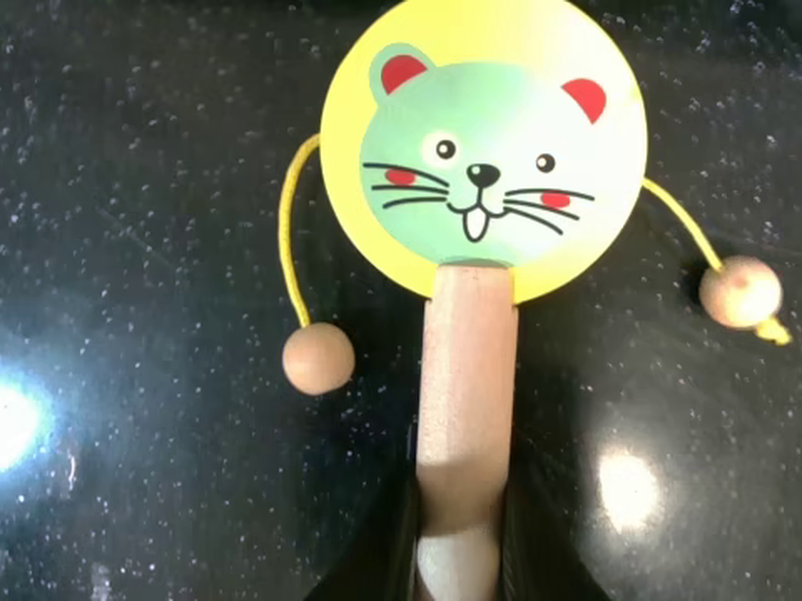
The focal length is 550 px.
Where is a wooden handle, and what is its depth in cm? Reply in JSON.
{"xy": [472, 316], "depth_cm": 7.6}
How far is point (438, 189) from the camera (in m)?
0.076
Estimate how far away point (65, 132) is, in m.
0.094
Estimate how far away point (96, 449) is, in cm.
9.9
